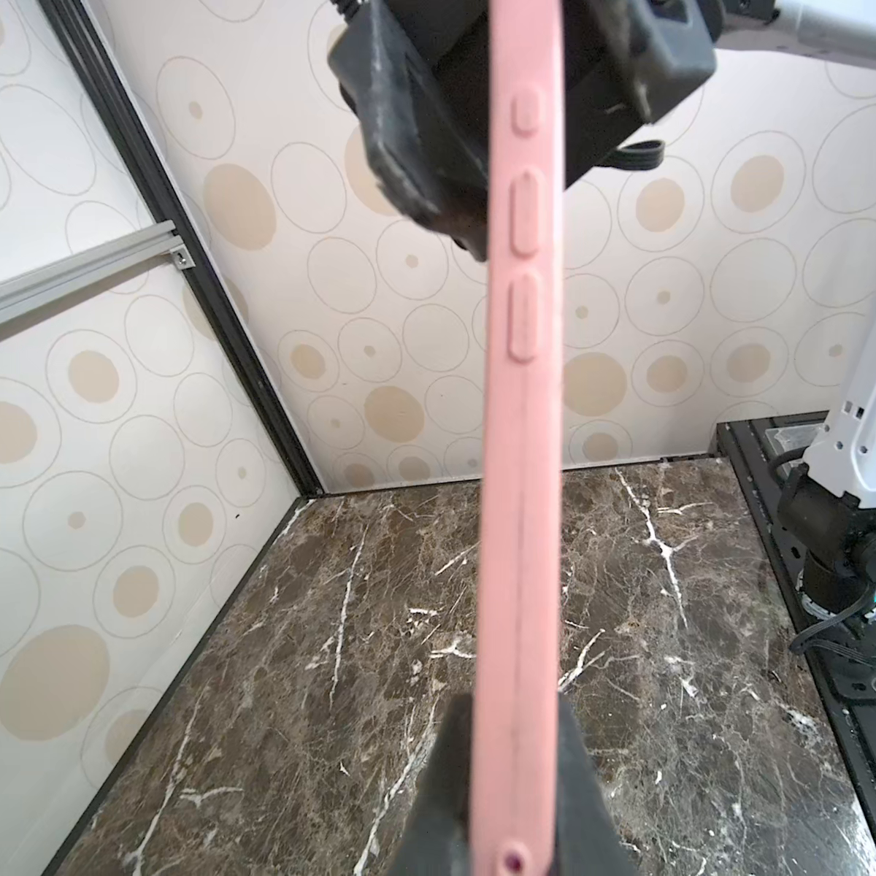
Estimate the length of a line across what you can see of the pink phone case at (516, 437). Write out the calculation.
True span ~ 1.0 cm
Opposite edges: (485, 437), (561, 438)
Apparent span = sqrt((561 - 485)**2 + (438 - 437)**2) = 76 px
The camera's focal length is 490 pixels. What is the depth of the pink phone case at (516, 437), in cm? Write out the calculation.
Depth = focal length * true span / apparent span = 490 * 1.0 / 76 = 6.4 cm
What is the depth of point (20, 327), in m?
0.515
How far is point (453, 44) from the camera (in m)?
0.136
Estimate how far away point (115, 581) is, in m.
0.588
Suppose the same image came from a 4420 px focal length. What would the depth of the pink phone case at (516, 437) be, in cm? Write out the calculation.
Depth = focal length * true span / apparent span = 4420 * 1.0 / 76 = 58.2 cm
